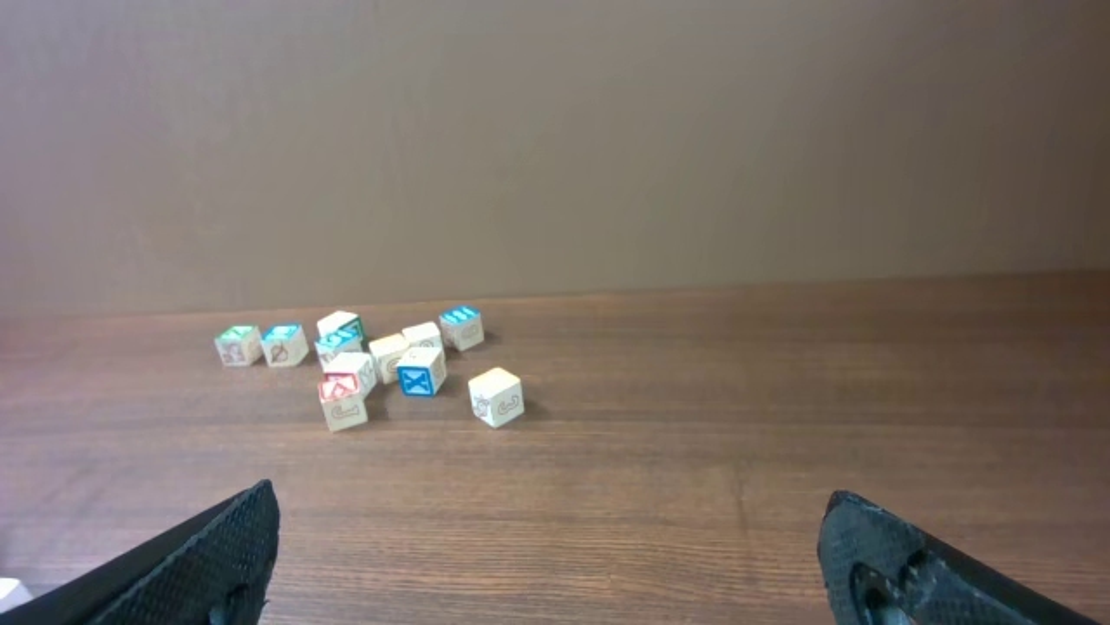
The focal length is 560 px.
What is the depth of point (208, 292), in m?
0.687
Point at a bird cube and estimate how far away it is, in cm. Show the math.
Pixel: (422, 367)
Endpoints: (398, 372), (444, 372)
Span in pixels = 444 - 398 = 46 px
Actual span: about 3.8 cm
Depth = focal length * actual span / span in pixels = 560 * 3.8 / 46 = 46.3 cm
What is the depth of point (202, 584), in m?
0.075
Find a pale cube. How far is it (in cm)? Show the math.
Pixel: (340, 391)
Endpoints: (336, 377), (348, 426)
Span in pixels = sqrt((348 - 336)^2 + (426 - 377)^2) = 50 px
Actual span: about 3.9 cm
Depth = focal length * actual span / span in pixels = 560 * 3.9 / 50 = 43.7 cm
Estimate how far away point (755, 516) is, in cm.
32.2
